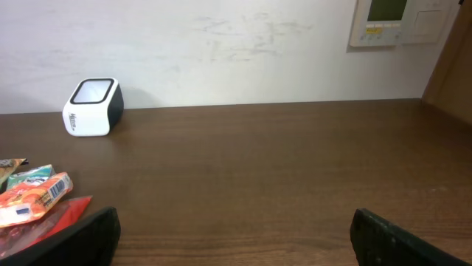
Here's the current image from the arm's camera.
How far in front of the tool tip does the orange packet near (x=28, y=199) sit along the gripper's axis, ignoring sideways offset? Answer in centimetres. 12.3 cm.
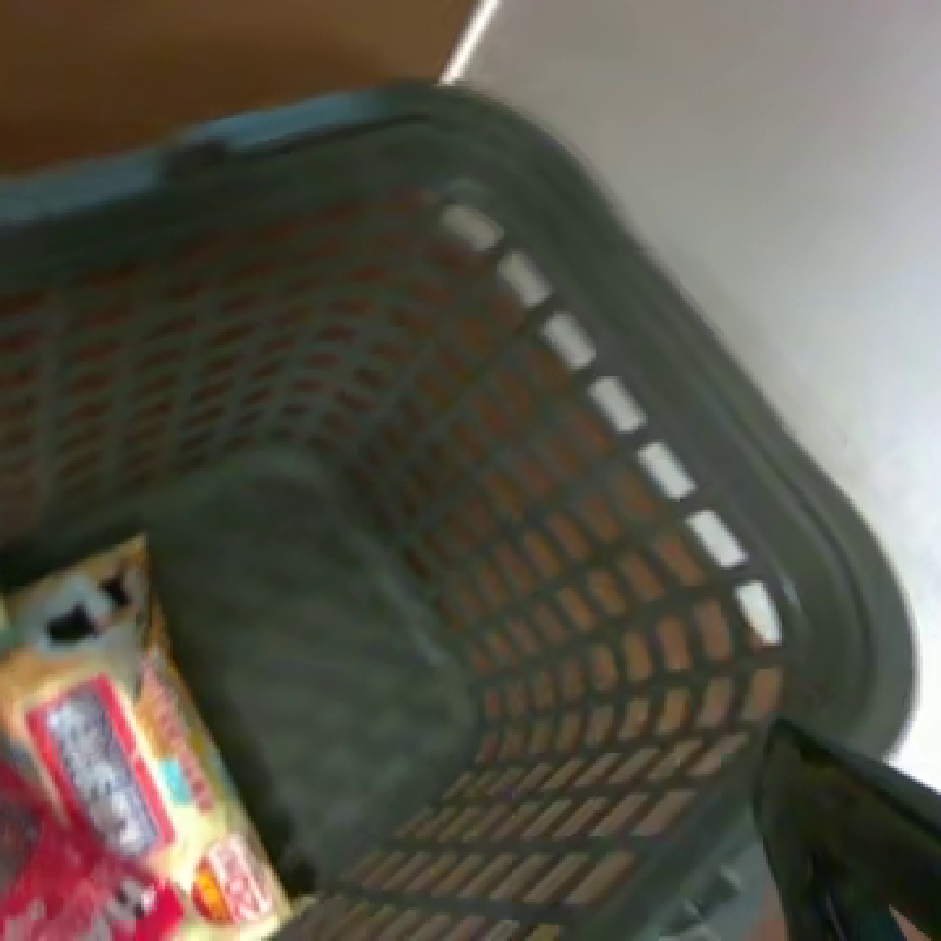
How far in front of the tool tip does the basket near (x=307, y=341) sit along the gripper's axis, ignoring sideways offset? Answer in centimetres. 36.3 cm.
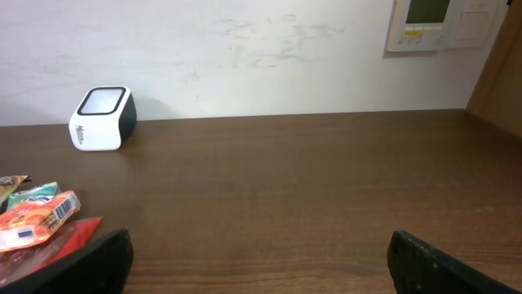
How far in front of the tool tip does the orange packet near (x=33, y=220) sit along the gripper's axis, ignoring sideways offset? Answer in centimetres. 12.3 cm.
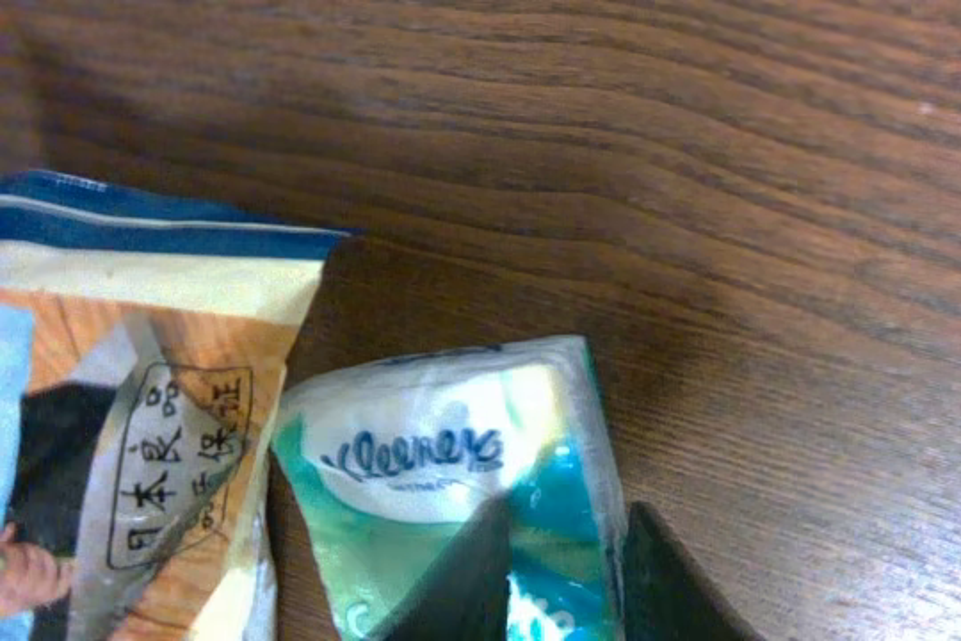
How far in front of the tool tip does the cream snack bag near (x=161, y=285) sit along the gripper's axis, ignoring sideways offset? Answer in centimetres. 0.5 cm.
